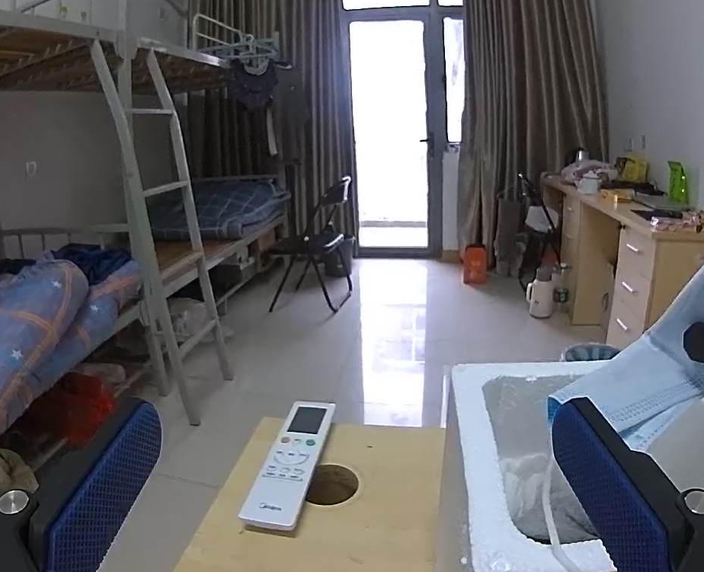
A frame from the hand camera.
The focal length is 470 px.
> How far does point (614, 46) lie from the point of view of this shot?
264 centimetres.
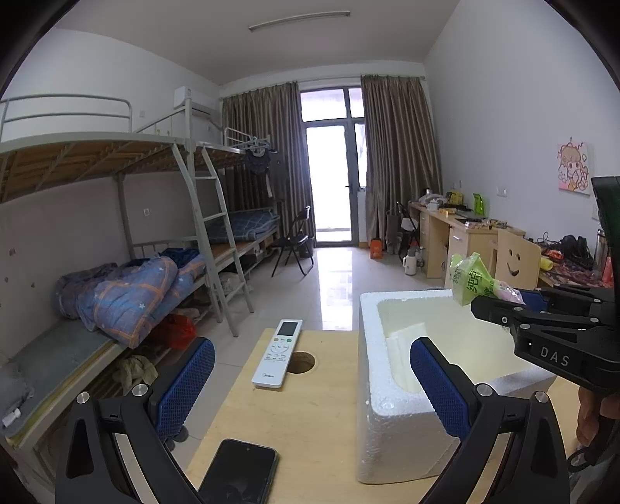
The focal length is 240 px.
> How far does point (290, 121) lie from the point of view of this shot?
311 centimetres.
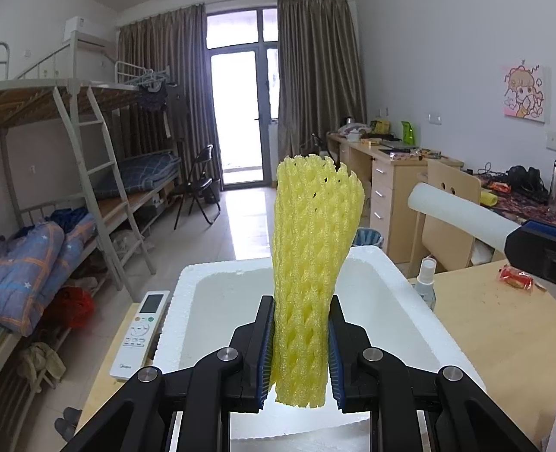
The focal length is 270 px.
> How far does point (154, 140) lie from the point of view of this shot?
322 centimetres.
